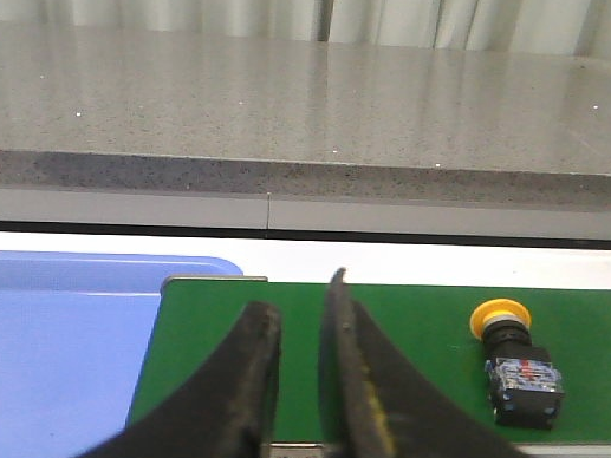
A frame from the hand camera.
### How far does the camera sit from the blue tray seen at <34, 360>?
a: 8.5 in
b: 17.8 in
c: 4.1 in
b: 17.8 in

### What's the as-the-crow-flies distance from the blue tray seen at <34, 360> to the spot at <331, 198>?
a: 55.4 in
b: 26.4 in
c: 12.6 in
c: 12.6 in

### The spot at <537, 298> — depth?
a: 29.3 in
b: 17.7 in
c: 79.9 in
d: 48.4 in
b: 17.7 in

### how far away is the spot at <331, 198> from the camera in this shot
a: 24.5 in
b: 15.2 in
a: 24.5 in

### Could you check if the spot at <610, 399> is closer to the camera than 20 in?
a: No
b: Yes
b: Yes

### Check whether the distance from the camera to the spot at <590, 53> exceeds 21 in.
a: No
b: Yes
b: Yes

